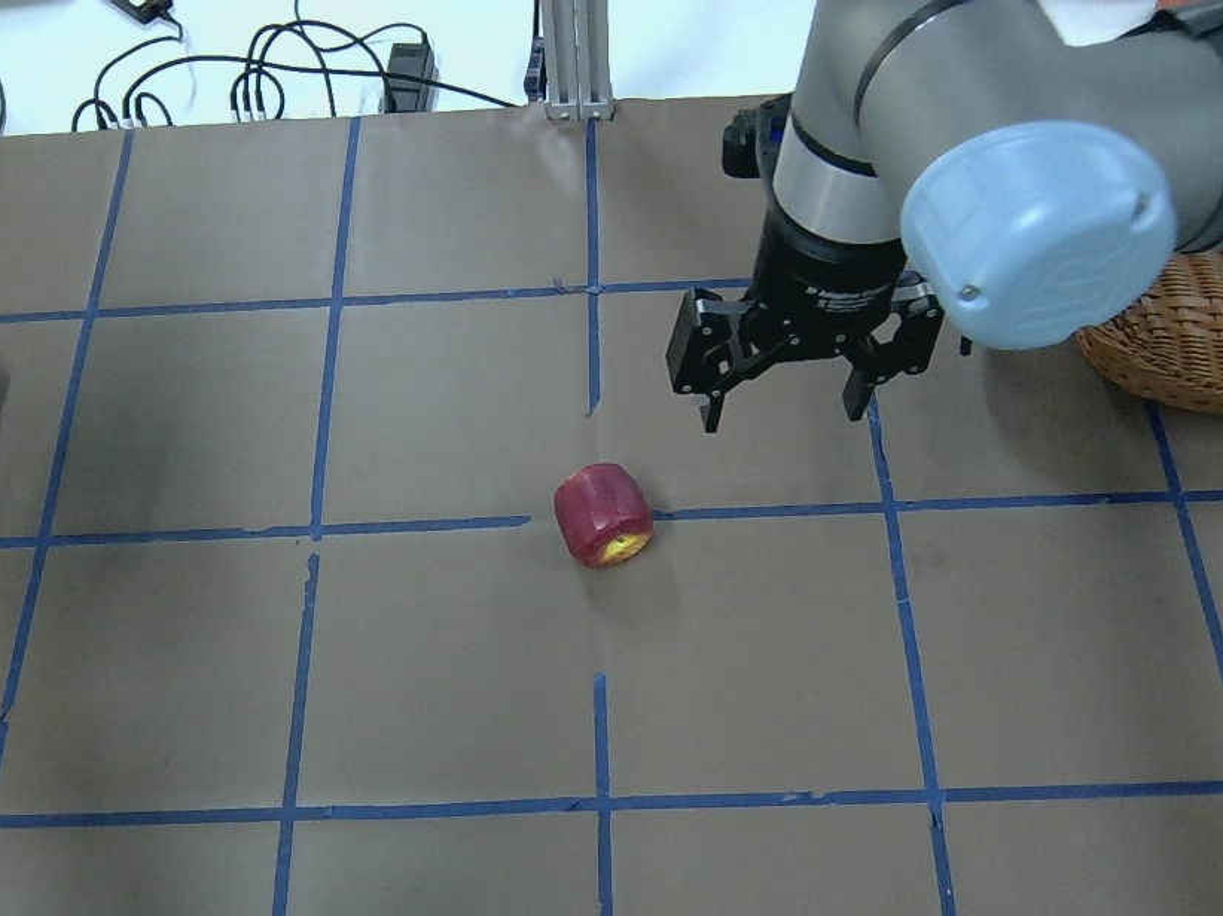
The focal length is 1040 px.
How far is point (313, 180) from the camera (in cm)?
105.4
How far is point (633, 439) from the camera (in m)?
0.910
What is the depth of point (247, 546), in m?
0.896
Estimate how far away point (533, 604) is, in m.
0.857
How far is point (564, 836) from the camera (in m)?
0.776
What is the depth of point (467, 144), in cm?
106.6
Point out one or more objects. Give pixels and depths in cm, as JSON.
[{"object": "aluminium frame post", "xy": [578, 33], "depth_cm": 97.4}]
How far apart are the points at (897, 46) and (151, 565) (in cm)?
73.1
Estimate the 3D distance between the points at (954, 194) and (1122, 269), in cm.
6.1
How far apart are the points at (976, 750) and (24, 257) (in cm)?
99.5
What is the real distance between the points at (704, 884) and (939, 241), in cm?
53.8
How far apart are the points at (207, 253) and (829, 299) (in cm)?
72.8
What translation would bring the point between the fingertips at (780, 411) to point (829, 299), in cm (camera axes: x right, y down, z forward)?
-0.3, -3.9, -13.7
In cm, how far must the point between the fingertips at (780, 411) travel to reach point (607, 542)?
21.5
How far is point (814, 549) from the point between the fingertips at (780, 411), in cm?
23.8
